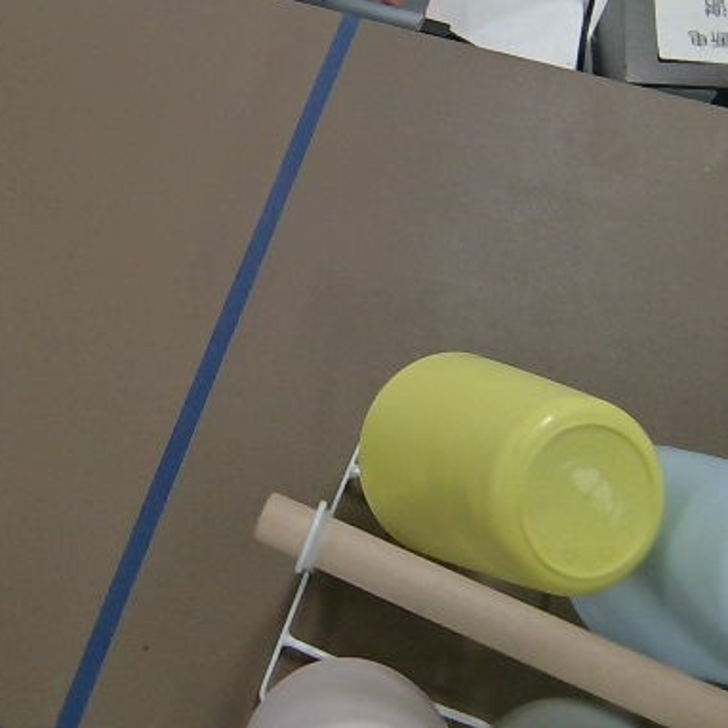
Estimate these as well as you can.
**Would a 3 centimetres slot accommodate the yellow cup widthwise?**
No

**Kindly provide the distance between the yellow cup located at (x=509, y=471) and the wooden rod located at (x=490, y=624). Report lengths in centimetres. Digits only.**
4.1

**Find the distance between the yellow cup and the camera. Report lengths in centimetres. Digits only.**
24.4

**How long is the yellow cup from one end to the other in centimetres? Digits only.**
10.3

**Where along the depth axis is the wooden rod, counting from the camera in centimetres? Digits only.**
22.2

